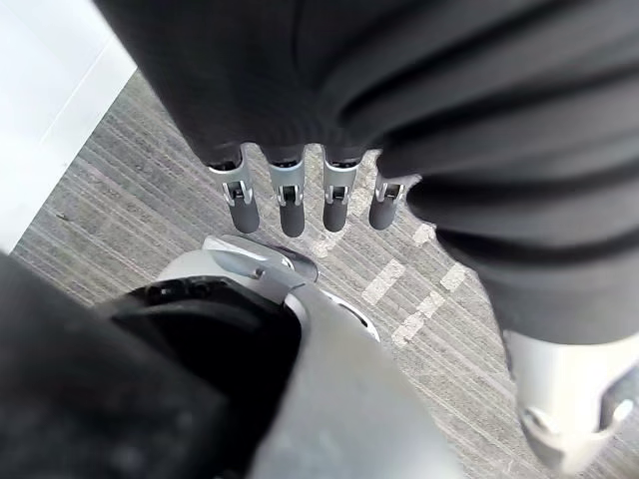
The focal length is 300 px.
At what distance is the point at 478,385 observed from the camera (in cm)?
75.4

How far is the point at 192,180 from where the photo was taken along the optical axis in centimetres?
63.7

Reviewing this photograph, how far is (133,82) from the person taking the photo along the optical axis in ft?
1.97

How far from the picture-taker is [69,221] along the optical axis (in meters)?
0.63

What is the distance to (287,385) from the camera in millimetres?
70

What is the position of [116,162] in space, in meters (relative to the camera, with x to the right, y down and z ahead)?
(-0.435, -0.177, 0.620)

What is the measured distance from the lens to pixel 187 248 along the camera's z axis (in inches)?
26.04

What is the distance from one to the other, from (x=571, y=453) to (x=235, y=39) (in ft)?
0.40

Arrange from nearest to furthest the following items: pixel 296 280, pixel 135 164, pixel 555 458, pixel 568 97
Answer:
pixel 568 97 < pixel 555 458 < pixel 296 280 < pixel 135 164

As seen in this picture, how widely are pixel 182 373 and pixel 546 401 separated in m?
0.09

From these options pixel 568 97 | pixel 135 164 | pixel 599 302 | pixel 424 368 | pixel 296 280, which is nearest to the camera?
pixel 568 97

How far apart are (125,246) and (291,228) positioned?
0.62 metres

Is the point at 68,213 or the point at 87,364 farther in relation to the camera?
the point at 68,213

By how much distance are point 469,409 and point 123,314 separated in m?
0.89

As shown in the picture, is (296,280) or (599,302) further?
(296,280)

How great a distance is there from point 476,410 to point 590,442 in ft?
2.74

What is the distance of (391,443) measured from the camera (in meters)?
0.07

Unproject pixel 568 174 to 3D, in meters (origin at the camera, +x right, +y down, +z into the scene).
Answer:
(0.036, -0.011, 0.045)

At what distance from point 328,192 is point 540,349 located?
0.399 ft

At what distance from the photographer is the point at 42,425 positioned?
42 mm

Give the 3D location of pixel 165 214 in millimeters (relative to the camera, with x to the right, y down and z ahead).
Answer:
(-348, -74, 645)

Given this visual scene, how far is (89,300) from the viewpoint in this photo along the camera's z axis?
66.9 cm

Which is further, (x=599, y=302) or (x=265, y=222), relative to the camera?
(x=265, y=222)
